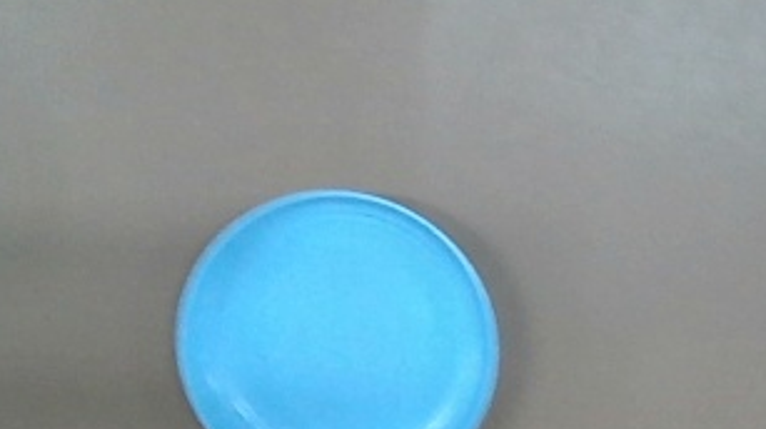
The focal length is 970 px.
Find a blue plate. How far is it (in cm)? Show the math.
Position in the image: (338, 322)
Opposite edges: (178, 345), (497, 345)
Size in pixels = 497 - 178 = 319 px
Physical size ~ 19.9 cm
Distance = focal length * physical size / size in pixels = 970 * 19.9 / 319 = 60.5 cm
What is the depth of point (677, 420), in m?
0.629
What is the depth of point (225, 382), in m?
0.617
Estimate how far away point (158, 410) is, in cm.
63.0
